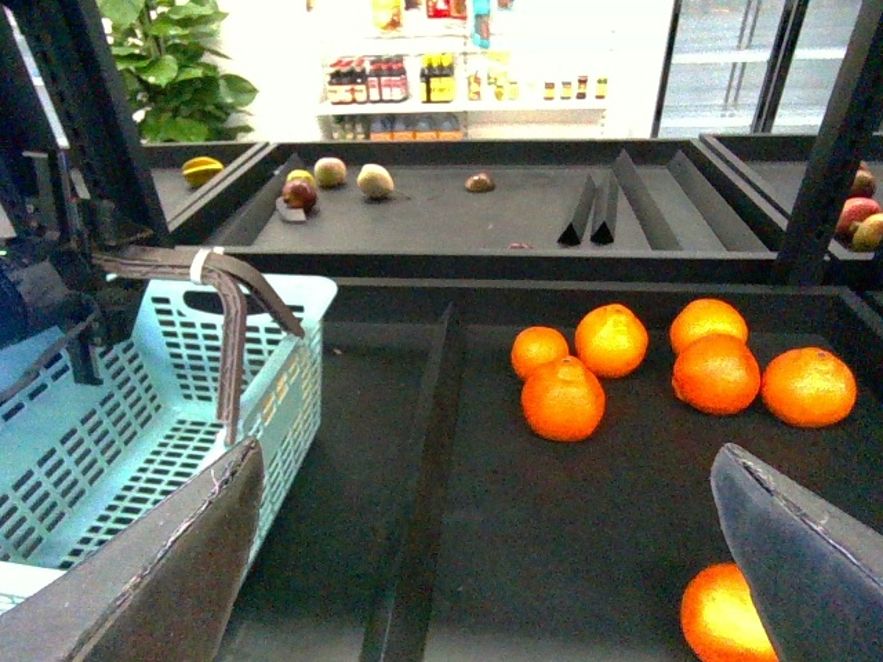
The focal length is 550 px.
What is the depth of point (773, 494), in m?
0.084
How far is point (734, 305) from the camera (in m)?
0.782
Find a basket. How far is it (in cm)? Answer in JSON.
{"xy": [93, 454], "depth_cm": 58.9}
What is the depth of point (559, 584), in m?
0.509
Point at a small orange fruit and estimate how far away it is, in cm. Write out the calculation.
Position in the image: (807, 386)
Endpoints: (809, 348), (809, 426)
Apparent span = 426 - 348 = 78 px
Real span ≈ 9.1 cm
Depth = focal length · real span / apparent span = 550 · 9.1 / 78 = 64.2 cm
